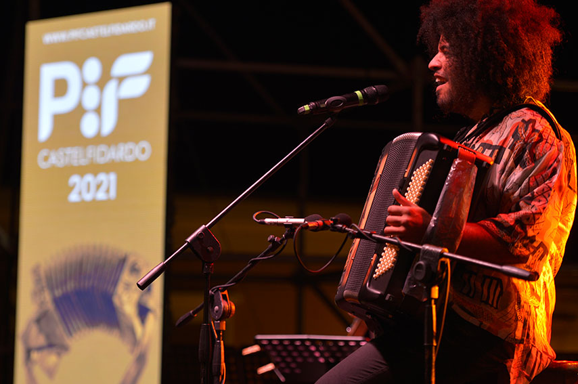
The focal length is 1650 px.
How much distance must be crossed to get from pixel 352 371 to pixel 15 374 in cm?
554

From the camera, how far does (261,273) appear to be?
15671mm

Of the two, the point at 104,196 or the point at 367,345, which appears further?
the point at 104,196

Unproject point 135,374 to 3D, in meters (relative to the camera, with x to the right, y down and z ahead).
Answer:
(-0.84, 1.00, 9.00)

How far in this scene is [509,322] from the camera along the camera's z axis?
14.1 ft

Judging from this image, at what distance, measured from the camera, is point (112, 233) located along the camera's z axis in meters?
9.34

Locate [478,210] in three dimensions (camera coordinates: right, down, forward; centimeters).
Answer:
(52, 5, 452)

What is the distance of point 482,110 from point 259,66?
660cm

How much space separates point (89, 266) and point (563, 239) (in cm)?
518

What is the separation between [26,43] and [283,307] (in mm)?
6327

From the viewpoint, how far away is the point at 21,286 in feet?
32.1

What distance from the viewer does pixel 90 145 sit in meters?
9.63

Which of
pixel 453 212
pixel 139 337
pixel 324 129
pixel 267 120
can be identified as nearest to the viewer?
pixel 453 212

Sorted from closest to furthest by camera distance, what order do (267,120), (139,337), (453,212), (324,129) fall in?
(453,212) → (324,129) → (139,337) → (267,120)

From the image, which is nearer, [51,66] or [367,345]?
[367,345]

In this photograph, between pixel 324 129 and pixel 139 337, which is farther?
pixel 139 337

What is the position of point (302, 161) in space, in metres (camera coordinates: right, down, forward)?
(0.11, -0.24, 13.03)

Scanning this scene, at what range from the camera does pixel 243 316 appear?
15424 millimetres

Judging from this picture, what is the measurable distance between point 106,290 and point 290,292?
23.6 feet

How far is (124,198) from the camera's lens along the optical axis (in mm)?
9365

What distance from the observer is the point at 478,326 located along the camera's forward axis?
4.30 metres

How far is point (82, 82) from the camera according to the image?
971 cm

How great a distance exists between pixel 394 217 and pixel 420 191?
143 millimetres
